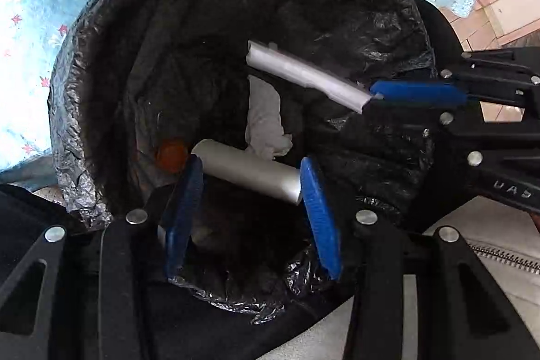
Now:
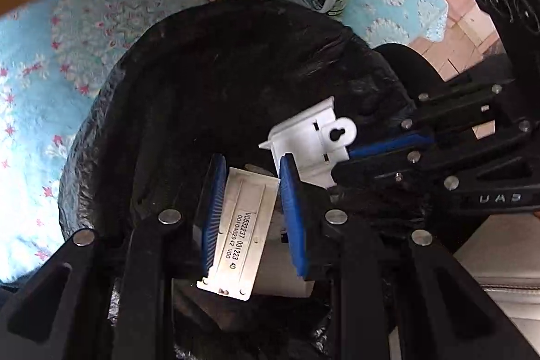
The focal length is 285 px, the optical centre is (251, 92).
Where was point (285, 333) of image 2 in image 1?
[259, 261]
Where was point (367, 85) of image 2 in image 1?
[390, 22]
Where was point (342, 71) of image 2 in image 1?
[368, 1]
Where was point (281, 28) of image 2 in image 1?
out of view
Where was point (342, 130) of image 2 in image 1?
moved
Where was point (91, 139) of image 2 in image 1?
[97, 8]
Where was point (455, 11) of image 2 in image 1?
out of view
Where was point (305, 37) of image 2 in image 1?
out of view
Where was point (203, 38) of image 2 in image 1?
out of view
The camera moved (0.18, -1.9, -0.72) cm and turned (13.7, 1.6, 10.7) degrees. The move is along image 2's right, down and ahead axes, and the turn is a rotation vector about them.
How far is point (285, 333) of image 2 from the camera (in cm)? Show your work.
Same point in image 1: (259, 261)
Lens distortion: too large to triangulate
Depth: about 12.9 cm
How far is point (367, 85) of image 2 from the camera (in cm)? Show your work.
Same point in image 1: (390, 22)
Lens distortion: too large to triangulate
Depth: about 21.6 cm
